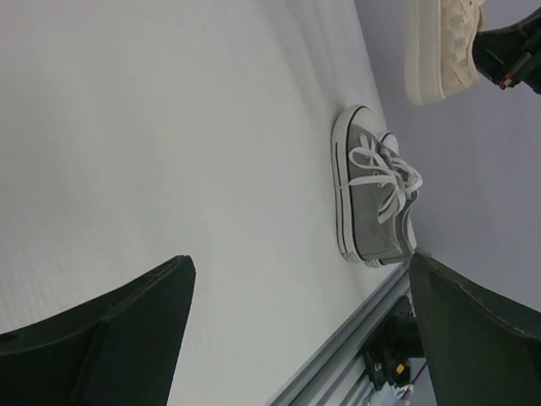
Is it pixel (236,372) or pixel (73,99) that's closer to the camera?
1) pixel (236,372)
2) pixel (73,99)
2
Give the depth of pixel (429,246) relative to the camera.
1) 87.0 centimeters
2) 42.6 centimeters
3) 60.9 centimeters
1
Measured from the camera, is pixel (144,301) farther than pixel (98,259)?
1) No
2) Yes
1
Next: pixel (292,90) or pixel (226,373), which is closer to the camera?
1) pixel (292,90)
2) pixel (226,373)
2
